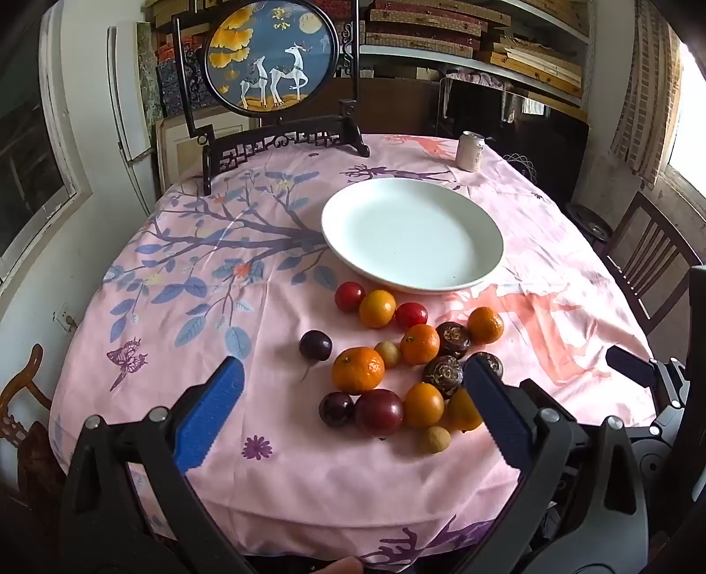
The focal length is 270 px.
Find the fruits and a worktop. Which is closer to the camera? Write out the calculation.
Fruits: at (388, 352), depth ≈ 23.5 cm
Worktop: at (273, 477), depth ≈ 16.4 cm
Comparison: 16.4 < 23.5
Closer: worktop
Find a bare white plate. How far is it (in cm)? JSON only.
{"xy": [481, 230], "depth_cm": 37.2}
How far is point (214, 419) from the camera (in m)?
0.08
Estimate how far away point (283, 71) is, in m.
0.44
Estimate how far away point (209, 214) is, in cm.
43.3
